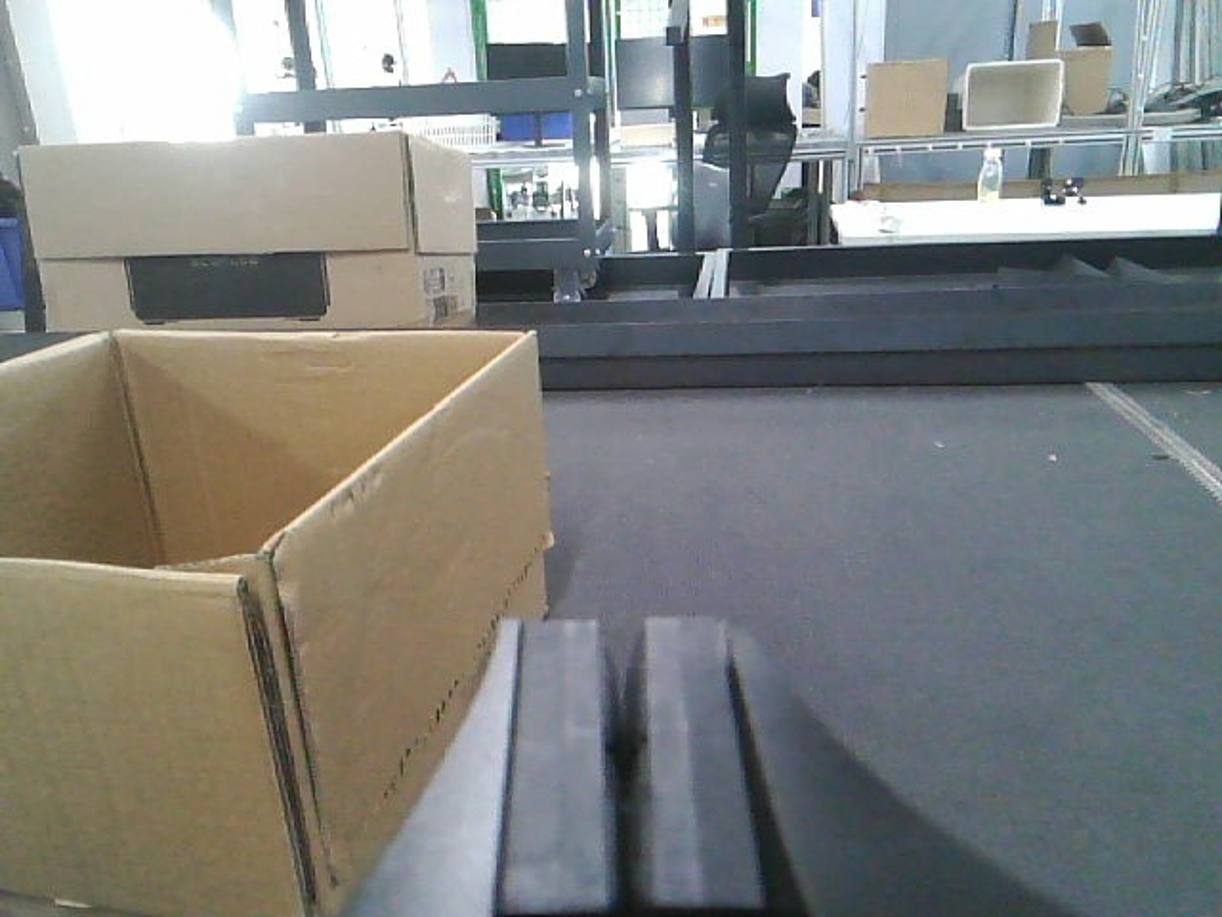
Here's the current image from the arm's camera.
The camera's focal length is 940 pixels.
Operator: In this image, is the dark label at (226, 287) narrower than 100 millimeters? Answer yes or no.
Robot: Yes
Operator: Give the true size of the dark label at (226, 287) along its longest axis. Report lengths in millimeters.
Robot: 250
